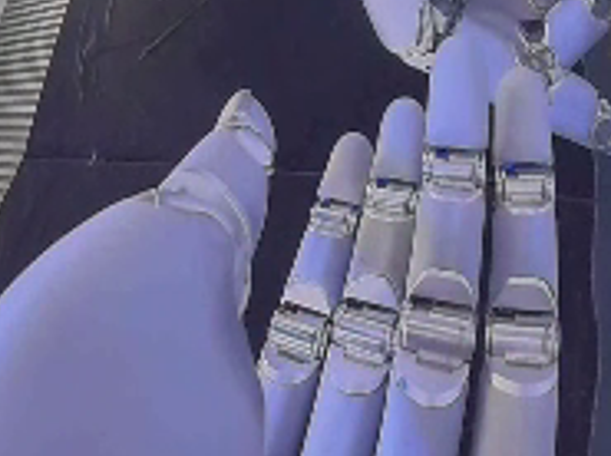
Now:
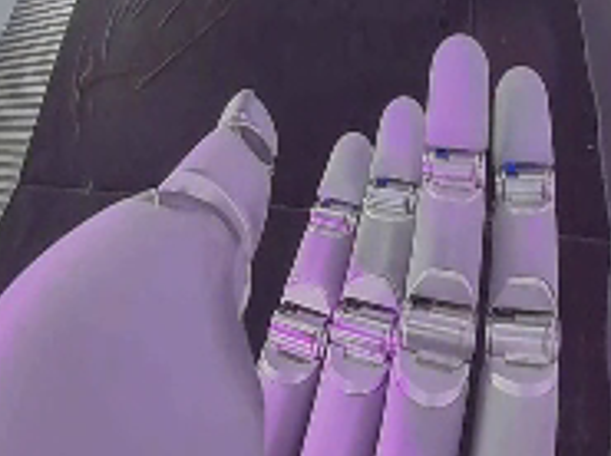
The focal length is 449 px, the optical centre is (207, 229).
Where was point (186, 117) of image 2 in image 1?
[190, 84]
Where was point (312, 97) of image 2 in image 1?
[315, 65]
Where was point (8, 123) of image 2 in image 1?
[12, 99]
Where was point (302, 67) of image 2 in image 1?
[303, 34]
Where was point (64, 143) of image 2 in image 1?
[69, 115]
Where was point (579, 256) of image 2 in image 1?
[576, 216]
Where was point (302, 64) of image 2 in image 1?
[302, 30]
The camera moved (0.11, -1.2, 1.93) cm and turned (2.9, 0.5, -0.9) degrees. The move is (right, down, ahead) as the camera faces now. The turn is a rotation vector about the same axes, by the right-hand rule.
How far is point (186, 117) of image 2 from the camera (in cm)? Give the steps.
Same point in image 1: (190, 84)
Lens distortion: too large to triangulate
Estimated depth ≈ 101.3 cm
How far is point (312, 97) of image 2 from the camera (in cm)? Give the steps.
Same point in image 1: (315, 65)
Lens distortion: too large to triangulate
Estimated depth ≈ 87.7 cm
